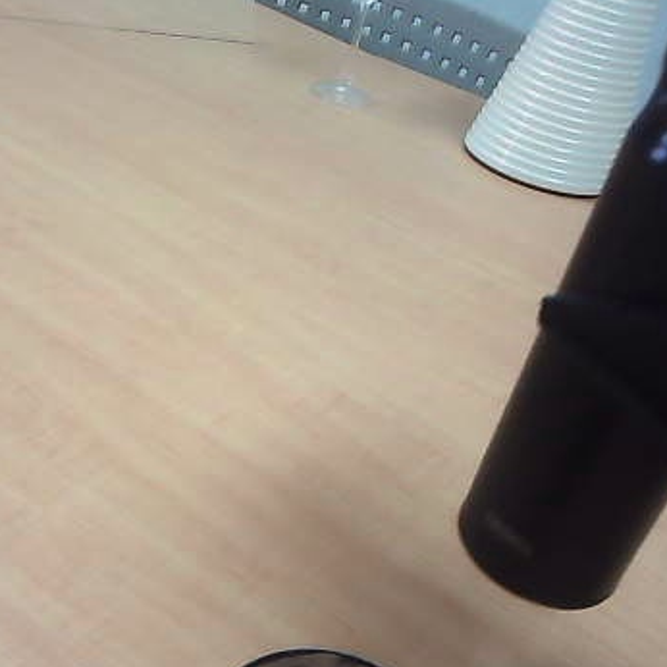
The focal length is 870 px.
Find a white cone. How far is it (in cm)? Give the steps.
Pixel: (556, 118)
Edge pixels: (529, 35), (639, 85)
Size in the image = √((639 - 529)² + (85 - 35)²) = 121 px
True size ≈ 11.7 cm
Distance from the camera = focal length · true size / size in the image = 870 · 11.7 / 121 = 84.1 cm
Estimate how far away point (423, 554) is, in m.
0.428
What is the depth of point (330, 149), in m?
0.847
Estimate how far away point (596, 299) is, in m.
0.259
